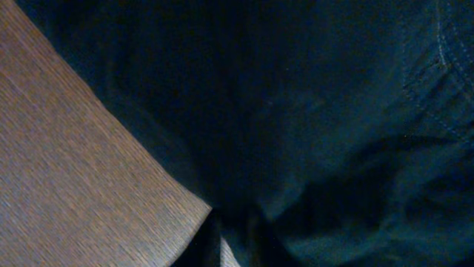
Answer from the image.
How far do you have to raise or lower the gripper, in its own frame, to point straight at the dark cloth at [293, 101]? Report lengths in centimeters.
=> 2.8cm up
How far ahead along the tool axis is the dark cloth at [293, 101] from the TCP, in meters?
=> 0.064m
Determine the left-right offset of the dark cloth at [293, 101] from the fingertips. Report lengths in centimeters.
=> 3.3cm to the right
